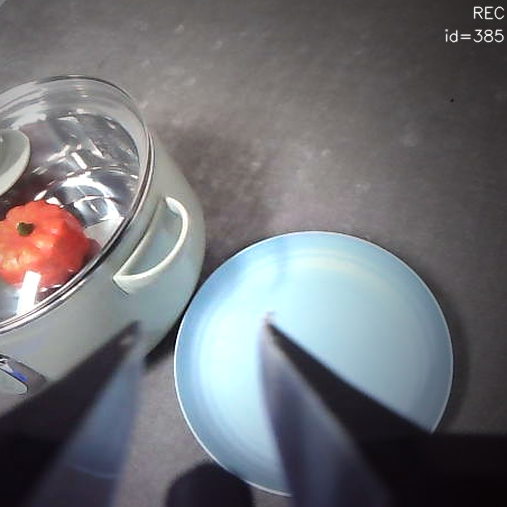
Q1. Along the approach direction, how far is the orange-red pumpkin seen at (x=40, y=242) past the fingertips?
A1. 26.0 centimetres

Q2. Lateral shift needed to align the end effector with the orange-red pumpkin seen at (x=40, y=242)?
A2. 12.9 centimetres to the left

